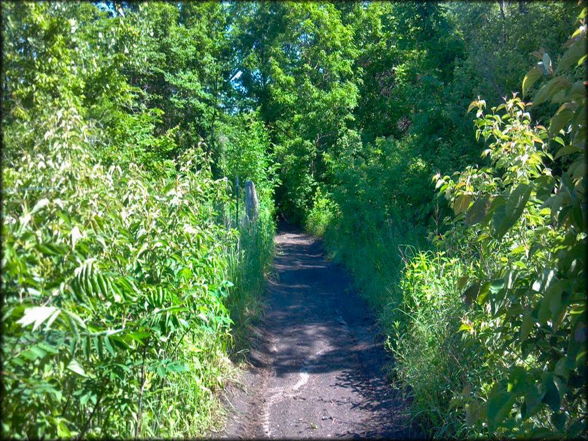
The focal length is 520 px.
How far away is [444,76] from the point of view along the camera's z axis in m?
10.7

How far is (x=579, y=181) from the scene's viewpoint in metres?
2.89

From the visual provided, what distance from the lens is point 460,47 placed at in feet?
34.1

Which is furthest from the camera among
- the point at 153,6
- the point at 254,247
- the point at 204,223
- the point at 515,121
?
the point at 153,6

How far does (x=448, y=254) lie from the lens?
23.4 feet

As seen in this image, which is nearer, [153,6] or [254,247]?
[254,247]

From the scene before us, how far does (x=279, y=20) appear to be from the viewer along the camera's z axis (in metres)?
25.1

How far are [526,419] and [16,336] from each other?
2755mm

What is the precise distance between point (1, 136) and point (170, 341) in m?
1.96

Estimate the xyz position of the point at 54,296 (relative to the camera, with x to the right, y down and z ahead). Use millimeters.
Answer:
(-1201, 381, 2627)

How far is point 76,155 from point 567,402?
12.7ft

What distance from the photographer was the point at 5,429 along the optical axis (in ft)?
7.73

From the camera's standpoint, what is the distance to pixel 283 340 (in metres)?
7.67

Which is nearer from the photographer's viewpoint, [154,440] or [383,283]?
[154,440]

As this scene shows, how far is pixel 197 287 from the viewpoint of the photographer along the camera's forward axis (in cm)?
428

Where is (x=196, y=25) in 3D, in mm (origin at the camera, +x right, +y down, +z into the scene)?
(-3597, -7204, 19375)

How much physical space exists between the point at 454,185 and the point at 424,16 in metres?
8.14

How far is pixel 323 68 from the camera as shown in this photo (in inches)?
1025

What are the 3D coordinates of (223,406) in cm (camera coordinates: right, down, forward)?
(-69, 182, 513)

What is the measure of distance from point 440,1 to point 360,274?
19.5ft

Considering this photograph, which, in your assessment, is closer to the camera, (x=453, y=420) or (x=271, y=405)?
(x=453, y=420)

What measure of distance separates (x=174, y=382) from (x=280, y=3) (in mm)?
23384

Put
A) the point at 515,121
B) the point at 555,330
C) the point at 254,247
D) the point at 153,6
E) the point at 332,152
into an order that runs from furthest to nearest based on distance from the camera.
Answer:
the point at 332,152, the point at 153,6, the point at 254,247, the point at 515,121, the point at 555,330
